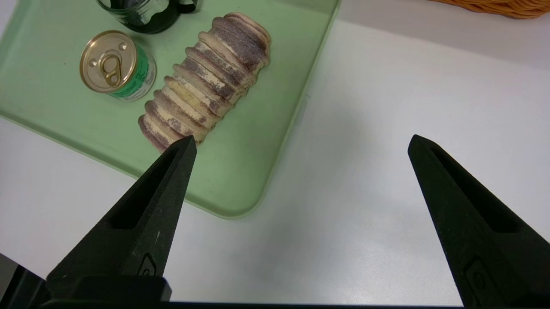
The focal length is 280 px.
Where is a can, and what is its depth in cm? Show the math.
Position in the image: (117, 65)
Endpoints: (109, 94), (128, 36)
Size in pixels = √((128 − 109)² + (94 − 36)²) = 61 px
Actual size ≈ 6.2 cm
Depth = focal length × actual size ÷ size in pixels = 280 × 6.2 ÷ 61 = 28.5 cm
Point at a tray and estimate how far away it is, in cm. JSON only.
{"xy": [48, 102], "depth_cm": 32.8}
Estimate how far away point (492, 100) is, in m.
0.244
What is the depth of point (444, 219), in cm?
8.7
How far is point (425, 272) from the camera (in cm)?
23.4
